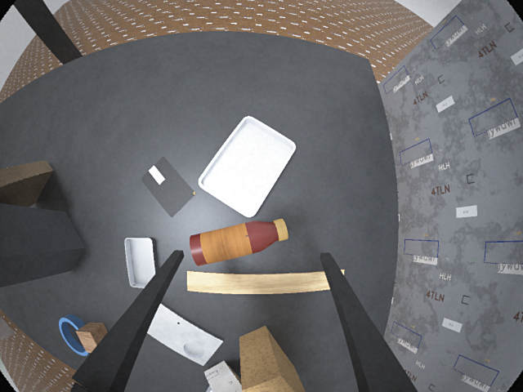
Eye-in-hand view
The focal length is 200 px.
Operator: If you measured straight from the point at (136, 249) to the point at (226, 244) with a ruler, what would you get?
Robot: 16 cm
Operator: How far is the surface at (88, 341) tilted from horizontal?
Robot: 0 degrees
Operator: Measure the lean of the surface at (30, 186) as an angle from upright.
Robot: 30 degrees
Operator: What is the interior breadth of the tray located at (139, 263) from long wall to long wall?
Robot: 5 cm
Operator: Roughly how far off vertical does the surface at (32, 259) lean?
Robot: 0 degrees
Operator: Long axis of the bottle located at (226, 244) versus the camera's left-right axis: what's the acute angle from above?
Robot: 14 degrees
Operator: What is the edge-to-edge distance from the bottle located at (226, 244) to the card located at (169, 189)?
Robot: 5 cm
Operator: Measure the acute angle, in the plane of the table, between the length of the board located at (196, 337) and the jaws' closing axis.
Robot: 33 degrees
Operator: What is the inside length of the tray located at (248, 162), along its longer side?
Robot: 13 cm
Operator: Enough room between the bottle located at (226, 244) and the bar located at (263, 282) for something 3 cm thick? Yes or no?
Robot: No
